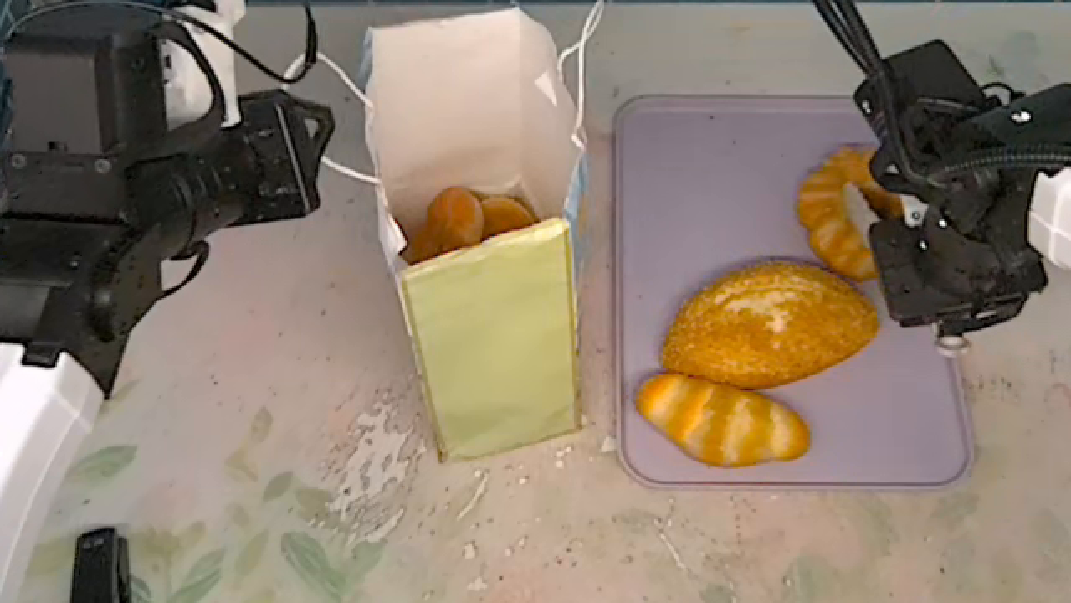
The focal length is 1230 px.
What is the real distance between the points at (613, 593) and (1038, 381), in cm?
38.1
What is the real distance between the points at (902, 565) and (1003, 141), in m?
0.41
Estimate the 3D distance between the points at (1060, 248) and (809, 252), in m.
0.44
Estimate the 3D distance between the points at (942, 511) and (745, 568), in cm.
15.4
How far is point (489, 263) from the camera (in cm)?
75.0
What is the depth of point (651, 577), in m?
0.88
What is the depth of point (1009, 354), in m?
0.99
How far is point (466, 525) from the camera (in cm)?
90.7
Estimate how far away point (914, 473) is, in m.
0.93
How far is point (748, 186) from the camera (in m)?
1.09
